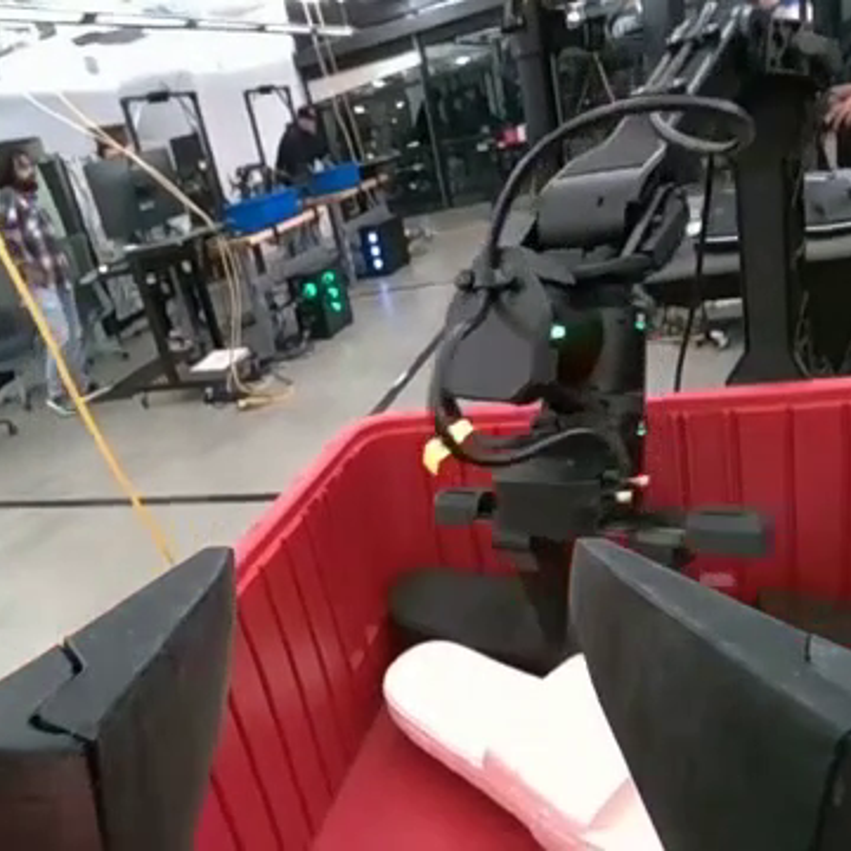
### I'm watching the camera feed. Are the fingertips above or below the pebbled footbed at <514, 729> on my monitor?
The fingertips appear above the pebbled footbed at <514, 729> in the image.

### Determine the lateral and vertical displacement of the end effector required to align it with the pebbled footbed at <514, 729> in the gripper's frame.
Go 10 cm to the right and 26 cm down.

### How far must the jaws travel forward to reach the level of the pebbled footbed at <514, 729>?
27 cm along the approach axis.

